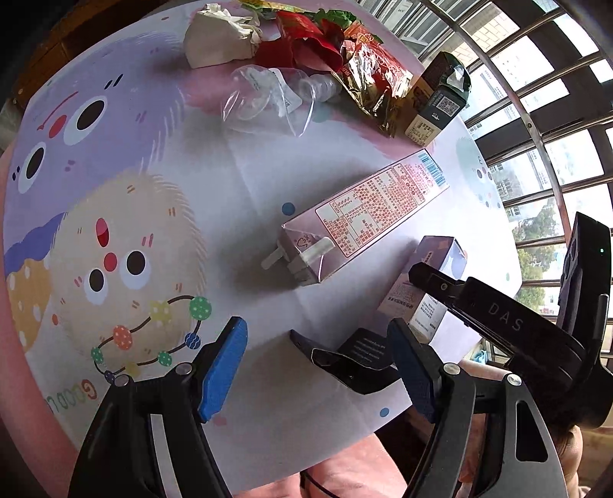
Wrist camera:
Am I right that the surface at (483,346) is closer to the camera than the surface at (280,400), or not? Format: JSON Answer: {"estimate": false}
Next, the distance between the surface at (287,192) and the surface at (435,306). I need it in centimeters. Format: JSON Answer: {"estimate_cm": 14.9}
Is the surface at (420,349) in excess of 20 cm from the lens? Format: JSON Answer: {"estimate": false}
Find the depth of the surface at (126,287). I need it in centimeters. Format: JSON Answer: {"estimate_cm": 13.8}
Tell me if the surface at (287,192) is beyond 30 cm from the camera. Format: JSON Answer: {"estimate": false}
